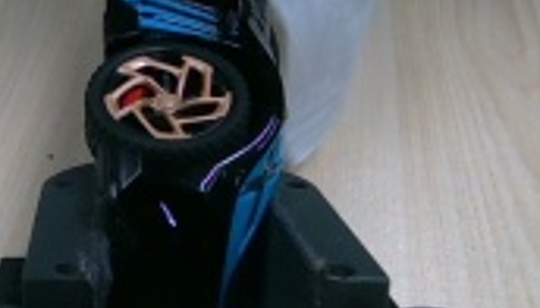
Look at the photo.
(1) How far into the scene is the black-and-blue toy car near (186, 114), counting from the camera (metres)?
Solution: 0.074m
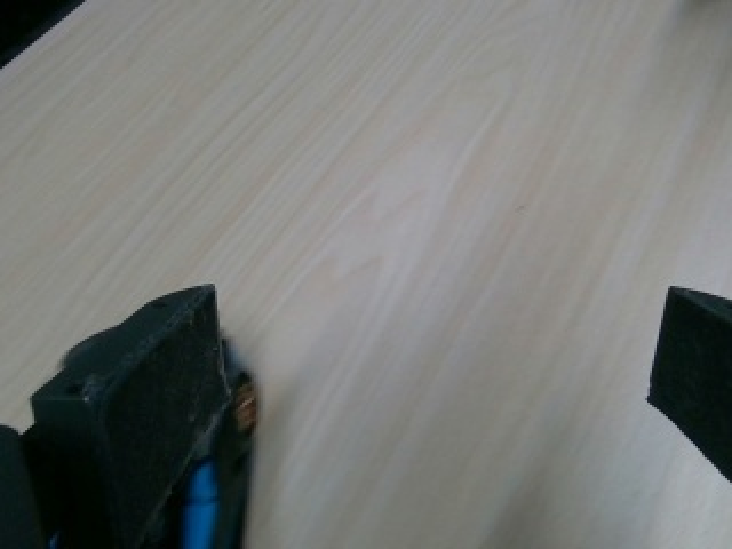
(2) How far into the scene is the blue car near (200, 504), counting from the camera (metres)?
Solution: 0.171m
